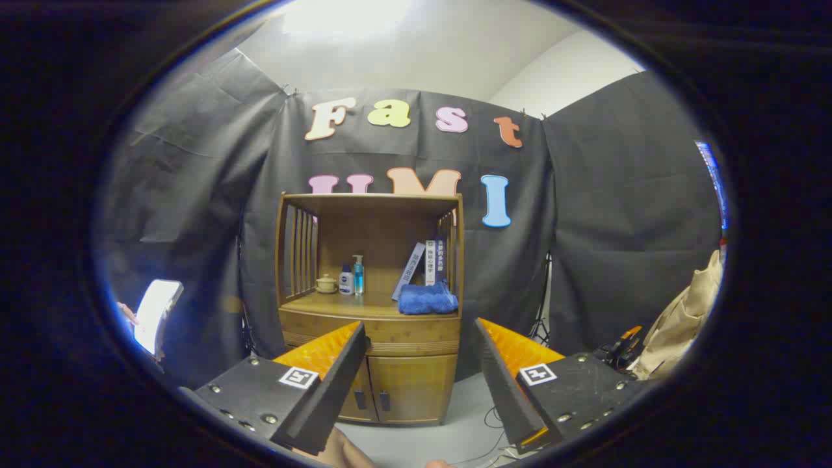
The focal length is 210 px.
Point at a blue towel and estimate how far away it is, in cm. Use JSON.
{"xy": [423, 299], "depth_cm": 58.6}
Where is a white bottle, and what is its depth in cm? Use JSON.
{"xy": [345, 280], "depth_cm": 81.9}
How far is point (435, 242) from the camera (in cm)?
78.2
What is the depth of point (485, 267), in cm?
100.7
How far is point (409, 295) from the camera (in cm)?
61.5
